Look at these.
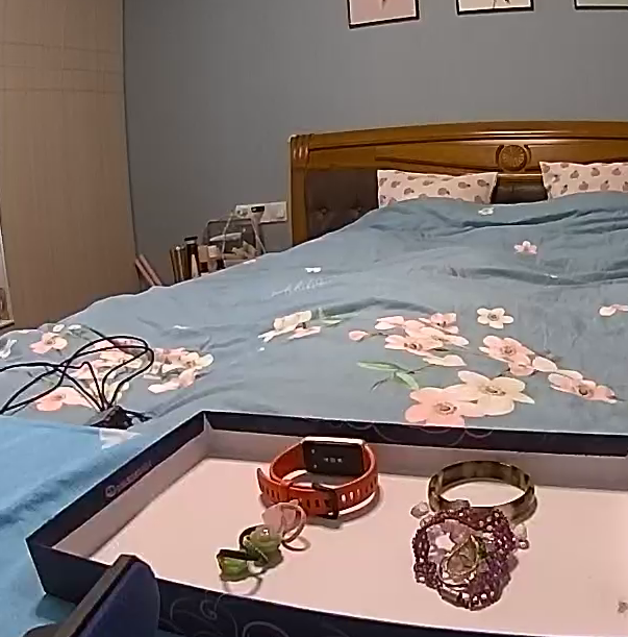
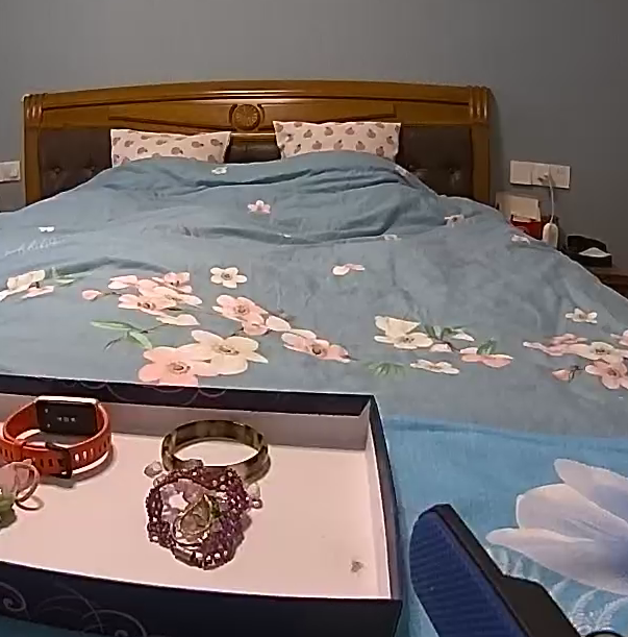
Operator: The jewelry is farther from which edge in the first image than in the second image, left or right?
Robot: Left
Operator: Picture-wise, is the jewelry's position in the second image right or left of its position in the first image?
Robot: Left
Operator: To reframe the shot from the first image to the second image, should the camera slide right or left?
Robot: Right
